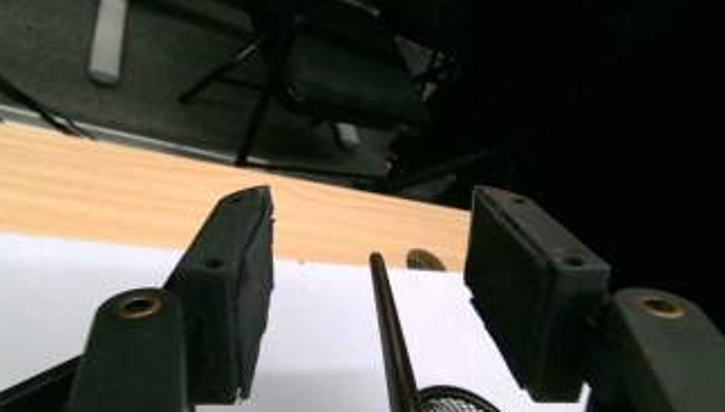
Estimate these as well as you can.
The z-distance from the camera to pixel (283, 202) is 39.8 centimeters.
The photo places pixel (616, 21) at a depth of 122.0 centimeters.
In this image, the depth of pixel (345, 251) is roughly 40.4 centimeters.
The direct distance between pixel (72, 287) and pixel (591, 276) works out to 25.4 centimeters.
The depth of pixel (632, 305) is 7.3 centimeters.
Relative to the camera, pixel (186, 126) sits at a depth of 126.5 centimeters.
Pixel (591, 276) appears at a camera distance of 7.9 centimeters.
